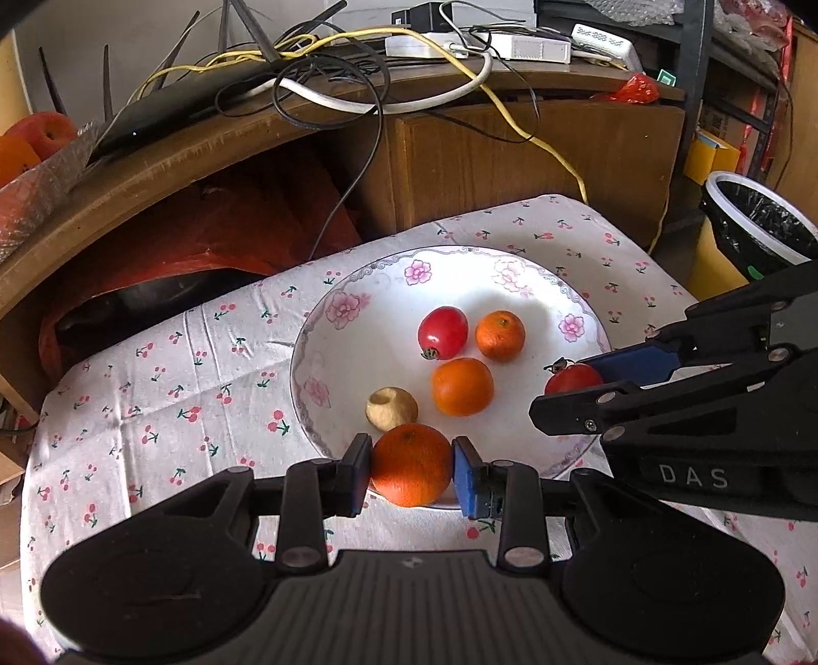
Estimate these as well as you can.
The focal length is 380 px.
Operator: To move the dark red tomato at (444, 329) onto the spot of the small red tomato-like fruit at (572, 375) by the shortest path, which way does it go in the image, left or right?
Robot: right
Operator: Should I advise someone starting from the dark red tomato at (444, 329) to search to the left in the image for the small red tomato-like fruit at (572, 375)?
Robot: no
